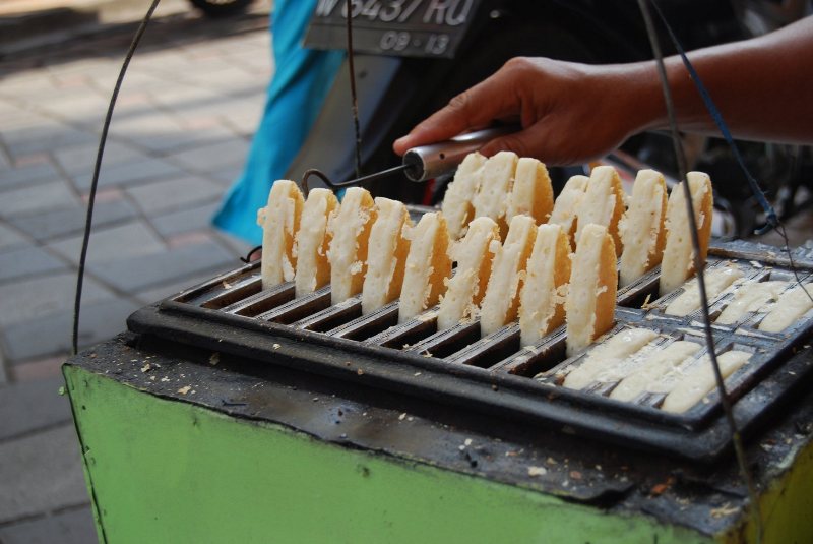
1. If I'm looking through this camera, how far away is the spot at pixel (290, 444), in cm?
96.7
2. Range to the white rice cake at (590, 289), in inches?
39.2
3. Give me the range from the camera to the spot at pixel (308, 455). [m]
0.961
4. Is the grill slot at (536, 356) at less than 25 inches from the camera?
no
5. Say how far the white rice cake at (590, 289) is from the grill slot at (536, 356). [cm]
5.8
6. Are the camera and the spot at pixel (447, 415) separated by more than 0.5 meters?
yes
